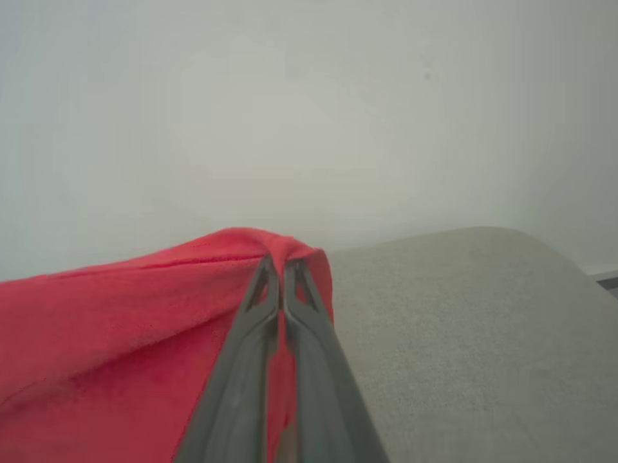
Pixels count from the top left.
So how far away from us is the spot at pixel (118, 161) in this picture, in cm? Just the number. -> 55.3
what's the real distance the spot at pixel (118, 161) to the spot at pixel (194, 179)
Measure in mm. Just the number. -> 137
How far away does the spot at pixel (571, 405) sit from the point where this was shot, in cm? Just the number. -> 24.4
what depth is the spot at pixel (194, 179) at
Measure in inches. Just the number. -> 22.6
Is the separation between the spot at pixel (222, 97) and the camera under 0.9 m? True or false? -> true
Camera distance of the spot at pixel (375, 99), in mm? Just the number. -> 526
